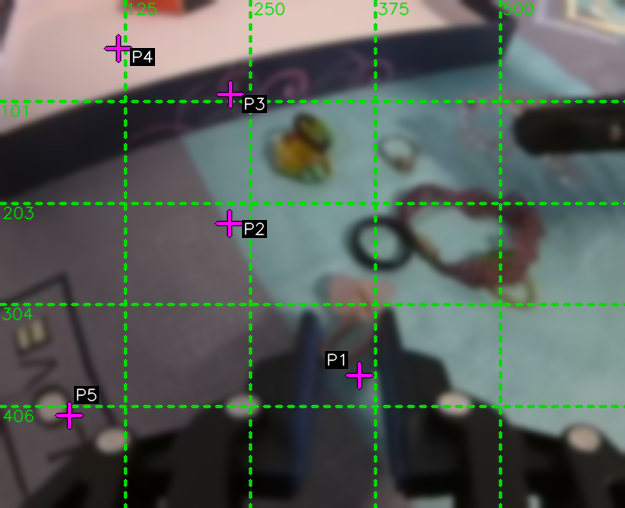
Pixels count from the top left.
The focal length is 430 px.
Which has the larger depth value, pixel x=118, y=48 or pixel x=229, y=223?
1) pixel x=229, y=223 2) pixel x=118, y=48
2)
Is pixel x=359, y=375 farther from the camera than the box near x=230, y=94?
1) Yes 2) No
2)
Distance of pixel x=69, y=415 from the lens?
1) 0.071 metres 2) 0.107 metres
2)
